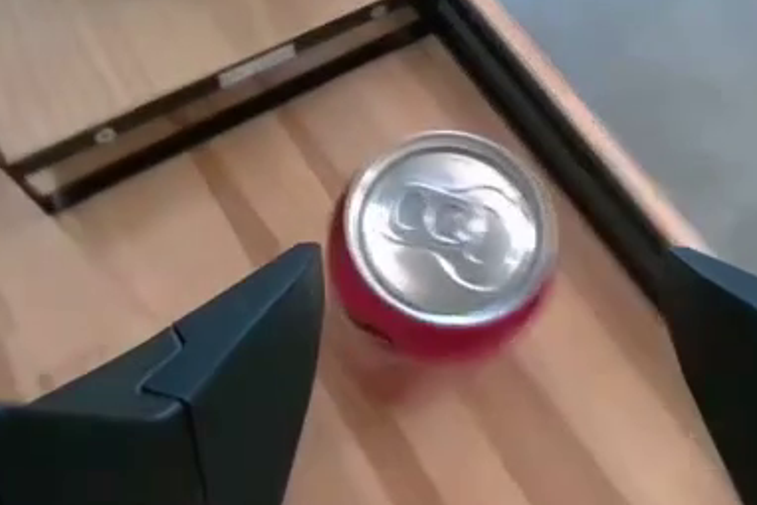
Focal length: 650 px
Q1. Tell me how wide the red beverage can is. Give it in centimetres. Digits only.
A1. 6.3

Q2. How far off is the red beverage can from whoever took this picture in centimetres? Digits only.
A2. 17.0

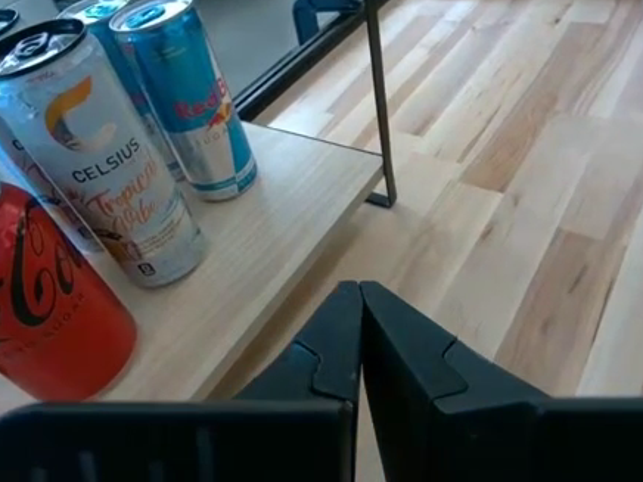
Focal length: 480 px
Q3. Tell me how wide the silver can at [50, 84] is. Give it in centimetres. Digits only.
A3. 5.1

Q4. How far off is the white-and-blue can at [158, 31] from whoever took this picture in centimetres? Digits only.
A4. 27.0

